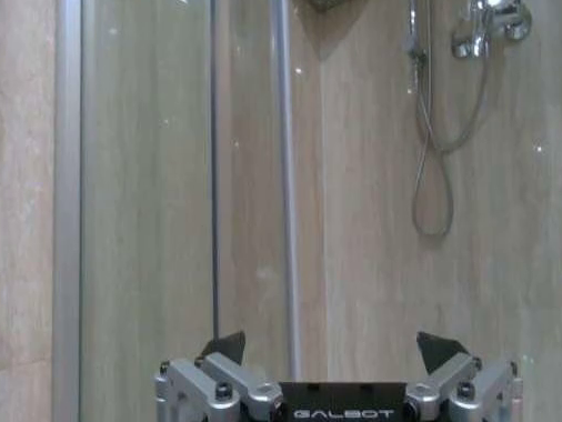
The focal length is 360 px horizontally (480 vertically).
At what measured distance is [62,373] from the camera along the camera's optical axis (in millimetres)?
648

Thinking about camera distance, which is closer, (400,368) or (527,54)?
(527,54)

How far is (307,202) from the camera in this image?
1.281 metres

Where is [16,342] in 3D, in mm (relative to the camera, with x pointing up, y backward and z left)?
(-162, -624, 431)

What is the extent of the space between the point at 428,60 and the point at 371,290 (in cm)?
58.4

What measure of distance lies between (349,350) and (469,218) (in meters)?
0.517

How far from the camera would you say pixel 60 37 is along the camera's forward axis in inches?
27.34

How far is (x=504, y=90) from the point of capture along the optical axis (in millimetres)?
971

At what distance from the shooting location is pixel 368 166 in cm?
123.2

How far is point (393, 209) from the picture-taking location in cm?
116.2

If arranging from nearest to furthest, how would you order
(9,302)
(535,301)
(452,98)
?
(9,302) → (535,301) → (452,98)

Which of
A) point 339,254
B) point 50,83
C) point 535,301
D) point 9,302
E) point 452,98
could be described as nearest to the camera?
point 9,302

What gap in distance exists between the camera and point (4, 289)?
61.8 cm

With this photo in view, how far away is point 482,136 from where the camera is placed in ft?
3.289

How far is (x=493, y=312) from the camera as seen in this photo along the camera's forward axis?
3.132ft

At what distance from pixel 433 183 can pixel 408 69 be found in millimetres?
296

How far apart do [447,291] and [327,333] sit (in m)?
0.446

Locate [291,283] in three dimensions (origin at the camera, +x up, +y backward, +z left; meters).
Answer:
(-0.065, -0.428, -0.013)

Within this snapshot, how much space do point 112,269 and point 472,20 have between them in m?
1.054

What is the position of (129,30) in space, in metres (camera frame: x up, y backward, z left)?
(0.262, -0.735, 0.292)

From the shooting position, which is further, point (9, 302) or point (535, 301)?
point (535, 301)

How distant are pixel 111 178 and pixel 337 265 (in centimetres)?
80.3

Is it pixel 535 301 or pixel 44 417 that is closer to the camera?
pixel 44 417
